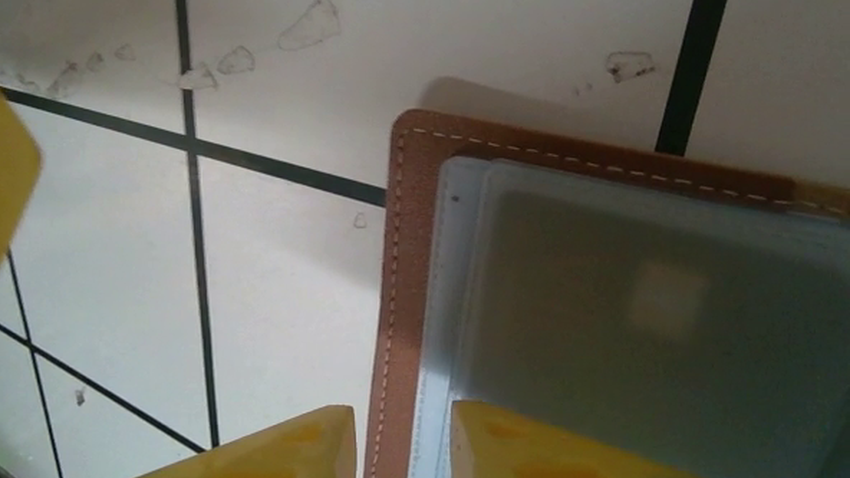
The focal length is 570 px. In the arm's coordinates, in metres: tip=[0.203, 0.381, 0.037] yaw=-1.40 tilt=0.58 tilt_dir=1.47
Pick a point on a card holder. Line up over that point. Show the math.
Card holder: at (405, 306)
Spot straight below the gripper: (447, 384)
Offset right in the image ≈ -0.010 m
Offset up in the image ≈ 0.012 m
Image right, in the arm's axes = (cos(yaw), sin(yaw)) = (cos(-1.40), sin(-1.40)) = (0.170, -0.985)
Image up, in the arm's axes = (-sin(yaw), cos(yaw)) = (0.985, 0.170)
Move = offset right × image right + offset up × image up = -0.010 × (0.170, -0.985) + 0.012 × (0.985, 0.170) = (0.010, 0.012) m
New position = tip + move = (0.203, 0.381) + (0.010, 0.012) = (0.213, 0.393) m
Length of the move = √(0.010² + 0.012²) = 0.016 m
Lined up to begin with (within 0.02 m)? 0.016 < 0.02, so yes
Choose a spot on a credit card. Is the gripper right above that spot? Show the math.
Credit card: at (649, 320)
Spot straight below the gripper: (447, 384)
Offset right in the image ≈ 0.033 m
Offset up in the image ≈ 0.022 m
Image right, in the arm's axes = (cos(yaw), sin(yaw)) = (cos(-1.40), sin(-1.40)) = (0.170, -0.985)
Image up, in the arm's axes = (-sin(yaw), cos(yaw)) = (0.985, 0.170)
Move = offset right × image right + offset up × image up = 0.033 × (0.170, -0.985) + 0.022 × (0.985, 0.170) = (0.027, -0.029) m
New position = tip + move = (0.203, 0.381) + (0.027, -0.029) = (0.230, 0.352) m
Length of the move = √(0.027² + (-0.029)²) = 0.040 m
Lined up (within 0.02 m)? 0.040 ≥ 0.02, so no
